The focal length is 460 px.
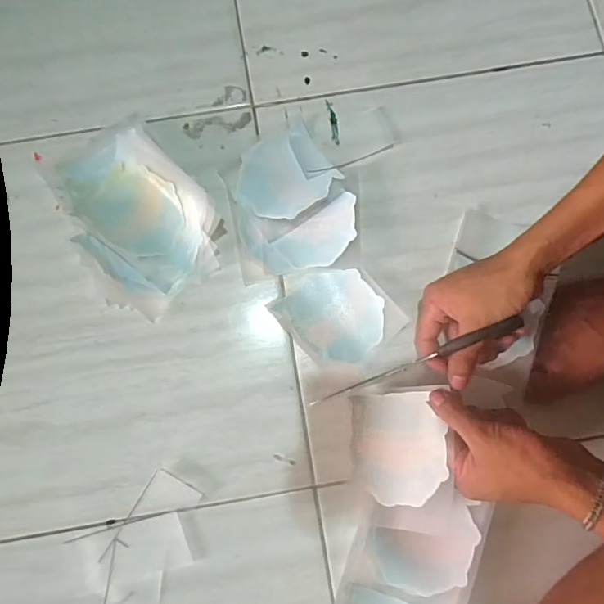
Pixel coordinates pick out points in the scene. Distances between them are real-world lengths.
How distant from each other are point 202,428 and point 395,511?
19.4 centimetres

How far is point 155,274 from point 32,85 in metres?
0.257

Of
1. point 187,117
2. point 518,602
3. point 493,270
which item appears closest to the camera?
point 493,270

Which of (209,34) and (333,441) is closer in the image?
(333,441)

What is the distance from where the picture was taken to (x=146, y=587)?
41.8 cm

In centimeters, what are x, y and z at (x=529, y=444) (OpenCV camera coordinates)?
(16.6, 10.5, 33.7)

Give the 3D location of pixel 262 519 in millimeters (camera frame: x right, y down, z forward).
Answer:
(-37, 203, 429)

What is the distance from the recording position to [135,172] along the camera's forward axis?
0.470m

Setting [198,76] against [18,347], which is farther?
[198,76]

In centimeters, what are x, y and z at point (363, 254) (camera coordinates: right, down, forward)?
(6.3, -4.8, 46.7)

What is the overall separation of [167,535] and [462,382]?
302 millimetres

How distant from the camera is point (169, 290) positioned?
0.460 m

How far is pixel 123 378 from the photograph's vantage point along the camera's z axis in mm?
449

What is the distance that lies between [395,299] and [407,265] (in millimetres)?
40

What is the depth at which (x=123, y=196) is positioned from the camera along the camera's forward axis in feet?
1.534

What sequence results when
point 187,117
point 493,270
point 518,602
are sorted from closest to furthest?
point 493,270, point 518,602, point 187,117

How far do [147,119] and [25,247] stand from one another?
18.6cm

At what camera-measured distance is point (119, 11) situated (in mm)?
519

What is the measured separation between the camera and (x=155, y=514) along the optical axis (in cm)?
42.7

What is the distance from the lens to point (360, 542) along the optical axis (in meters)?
0.418

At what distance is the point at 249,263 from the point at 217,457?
191mm

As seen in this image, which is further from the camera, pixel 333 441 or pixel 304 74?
pixel 304 74

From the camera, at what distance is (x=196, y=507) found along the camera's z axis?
429mm
